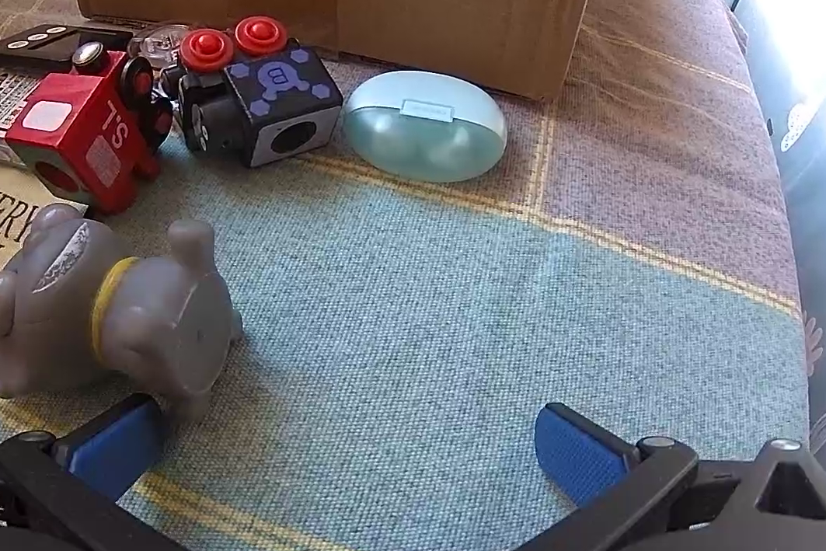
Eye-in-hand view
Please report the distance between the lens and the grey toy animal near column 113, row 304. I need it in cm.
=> Close to 13.0 cm.
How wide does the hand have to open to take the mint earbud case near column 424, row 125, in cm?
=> Best guess: 5.9 cm.
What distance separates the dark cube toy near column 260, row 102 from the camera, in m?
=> Estimated at 0.184 m.
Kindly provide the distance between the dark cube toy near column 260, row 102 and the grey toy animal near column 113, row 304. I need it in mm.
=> I'd say 87 mm.
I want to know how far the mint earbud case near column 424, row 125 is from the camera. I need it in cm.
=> The mint earbud case near column 424, row 125 sits about 19.2 cm away.
